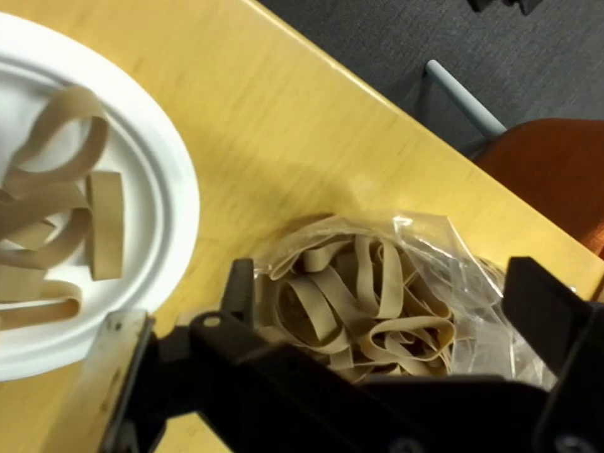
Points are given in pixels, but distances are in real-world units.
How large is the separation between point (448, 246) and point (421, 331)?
2.13 inches

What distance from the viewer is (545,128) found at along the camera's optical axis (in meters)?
0.952

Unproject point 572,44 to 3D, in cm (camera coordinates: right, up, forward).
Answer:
(77.5, 52.3, 133.2)

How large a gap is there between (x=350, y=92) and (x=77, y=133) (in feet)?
0.425

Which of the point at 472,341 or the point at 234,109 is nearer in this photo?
the point at 234,109

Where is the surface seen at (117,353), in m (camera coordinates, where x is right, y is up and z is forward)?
(-0.041, -0.028, 0.102)

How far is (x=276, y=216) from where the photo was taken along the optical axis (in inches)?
10.22

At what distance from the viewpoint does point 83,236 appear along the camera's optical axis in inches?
8.31

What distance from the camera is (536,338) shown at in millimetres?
142

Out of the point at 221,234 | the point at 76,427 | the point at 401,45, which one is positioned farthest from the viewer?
the point at 401,45

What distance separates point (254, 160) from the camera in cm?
23.5

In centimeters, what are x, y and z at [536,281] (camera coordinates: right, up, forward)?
(7.3, -1.7, 14.3)

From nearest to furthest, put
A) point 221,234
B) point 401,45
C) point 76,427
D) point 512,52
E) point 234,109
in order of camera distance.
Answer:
point 76,427 → point 234,109 → point 221,234 → point 401,45 → point 512,52

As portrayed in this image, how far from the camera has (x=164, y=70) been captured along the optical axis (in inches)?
7.61

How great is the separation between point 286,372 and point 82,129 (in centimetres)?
14.4

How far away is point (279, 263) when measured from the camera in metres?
0.256

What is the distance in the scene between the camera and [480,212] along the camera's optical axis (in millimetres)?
338

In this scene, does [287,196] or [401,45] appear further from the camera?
[401,45]

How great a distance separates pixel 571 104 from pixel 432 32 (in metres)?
0.643

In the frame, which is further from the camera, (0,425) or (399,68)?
(399,68)

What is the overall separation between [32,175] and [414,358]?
0.210 m

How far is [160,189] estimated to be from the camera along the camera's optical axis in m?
0.214

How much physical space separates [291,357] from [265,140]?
0.504 ft
